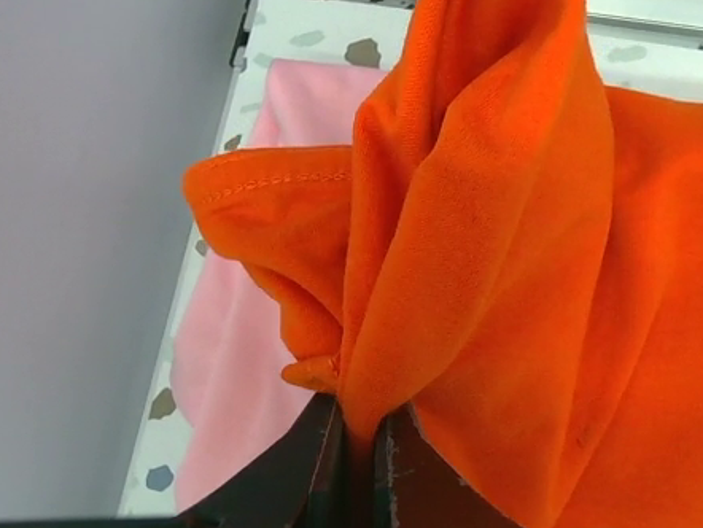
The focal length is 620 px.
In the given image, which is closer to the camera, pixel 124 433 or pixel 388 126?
pixel 388 126

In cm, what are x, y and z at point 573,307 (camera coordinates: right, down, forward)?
(5.5, 1.1, 15.0)

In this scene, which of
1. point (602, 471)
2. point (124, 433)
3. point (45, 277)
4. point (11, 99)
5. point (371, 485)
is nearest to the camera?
point (371, 485)

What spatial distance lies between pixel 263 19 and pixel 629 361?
225 millimetres

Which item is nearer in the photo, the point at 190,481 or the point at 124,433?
the point at 190,481

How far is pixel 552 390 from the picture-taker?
0.491ft

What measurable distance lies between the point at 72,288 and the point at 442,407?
8.62 inches

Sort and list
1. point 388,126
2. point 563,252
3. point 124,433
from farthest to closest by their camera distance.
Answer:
1. point 124,433
2. point 563,252
3. point 388,126

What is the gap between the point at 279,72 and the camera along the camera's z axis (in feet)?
0.868

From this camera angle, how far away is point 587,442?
184 millimetres

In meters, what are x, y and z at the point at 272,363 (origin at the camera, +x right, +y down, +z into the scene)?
(-0.032, 0.042, 0.260)

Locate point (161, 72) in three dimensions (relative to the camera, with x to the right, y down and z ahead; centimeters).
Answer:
(-9.1, -9.2, 31.0)

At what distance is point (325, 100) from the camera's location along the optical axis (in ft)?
0.848

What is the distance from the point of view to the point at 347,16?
28.4cm

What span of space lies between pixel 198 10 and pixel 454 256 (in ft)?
0.871

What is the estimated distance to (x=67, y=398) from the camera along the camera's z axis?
30.2cm

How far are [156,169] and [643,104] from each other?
22.7 cm

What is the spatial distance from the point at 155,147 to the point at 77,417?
0.452ft

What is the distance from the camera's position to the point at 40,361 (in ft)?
0.935

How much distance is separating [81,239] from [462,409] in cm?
21.8

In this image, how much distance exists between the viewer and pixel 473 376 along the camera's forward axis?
134mm

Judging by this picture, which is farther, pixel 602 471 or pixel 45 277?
pixel 45 277

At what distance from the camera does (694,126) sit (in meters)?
0.197
